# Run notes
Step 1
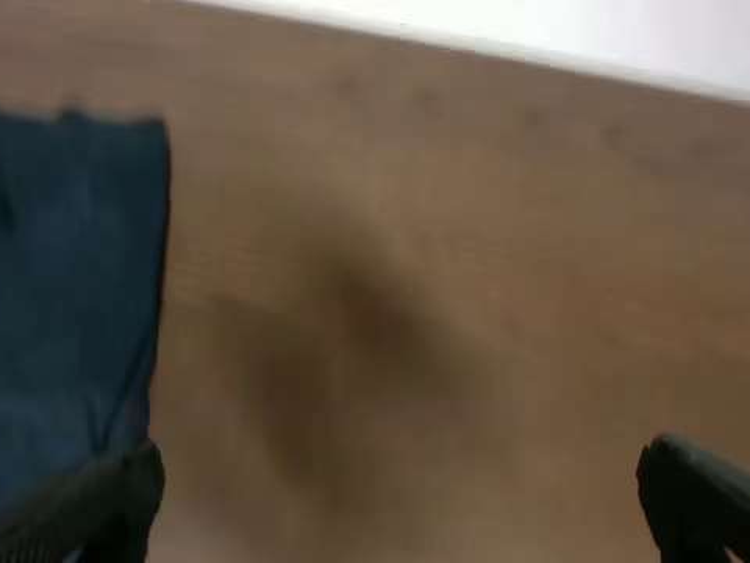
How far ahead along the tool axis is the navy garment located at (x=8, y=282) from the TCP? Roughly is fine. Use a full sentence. Ignoring sideways offset, the navy garment located at (x=8, y=282) is ahead of the fingertips along the approach axis by 9 inches.
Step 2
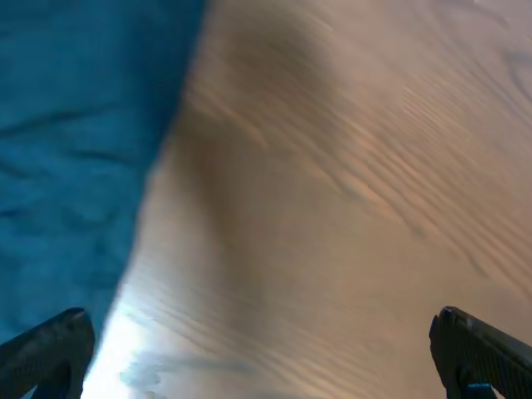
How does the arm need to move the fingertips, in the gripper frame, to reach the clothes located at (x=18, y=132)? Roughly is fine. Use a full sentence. Relative to the jaws and in their own frame, the clothes located at (x=18, y=132) are 7 inches left, 0 inches up and 7 inches forward.
